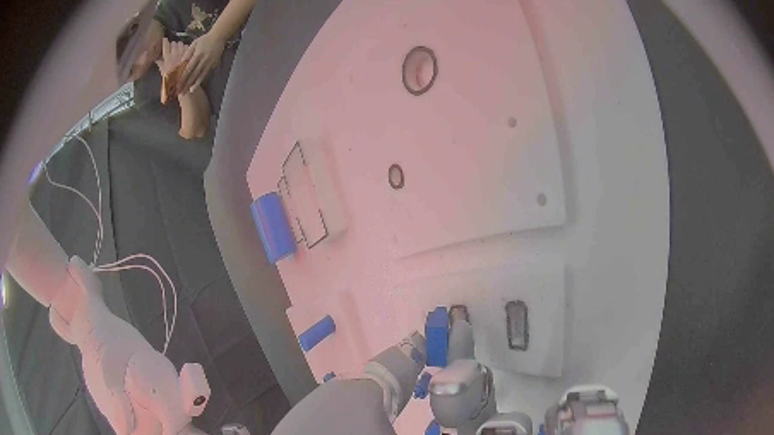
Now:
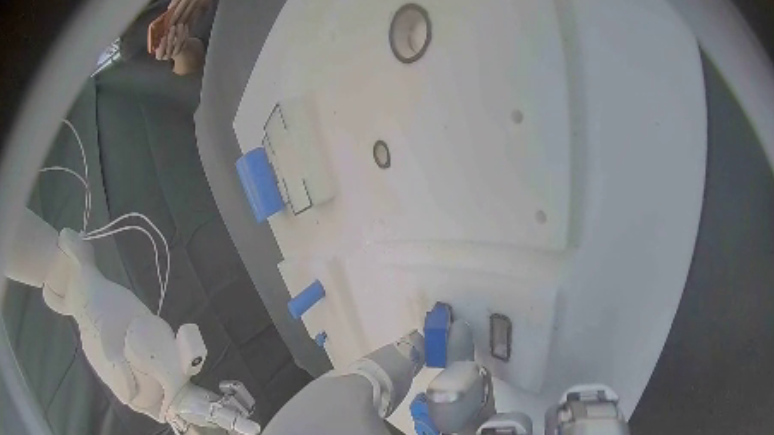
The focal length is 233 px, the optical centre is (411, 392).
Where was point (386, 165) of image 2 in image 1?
[399, 185]
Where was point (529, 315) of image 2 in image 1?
[542, 296]
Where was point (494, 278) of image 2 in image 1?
[505, 269]
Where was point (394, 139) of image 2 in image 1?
[407, 161]
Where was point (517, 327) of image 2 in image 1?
[533, 311]
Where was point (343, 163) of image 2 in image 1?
[357, 192]
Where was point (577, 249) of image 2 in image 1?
[575, 223]
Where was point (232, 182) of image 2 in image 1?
[241, 234]
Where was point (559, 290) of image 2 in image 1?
[565, 266]
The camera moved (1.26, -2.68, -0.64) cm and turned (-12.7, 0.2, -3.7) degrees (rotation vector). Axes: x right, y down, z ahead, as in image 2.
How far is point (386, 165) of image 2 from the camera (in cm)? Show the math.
Match in image 1: (399, 185)
Lens distortion: too large to triangulate
Estimated depth ≈ 9.8 cm
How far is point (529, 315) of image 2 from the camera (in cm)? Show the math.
Match in image 1: (542, 296)
Lens distortion: too large to triangulate
Estimated depth ≈ 9.7 cm
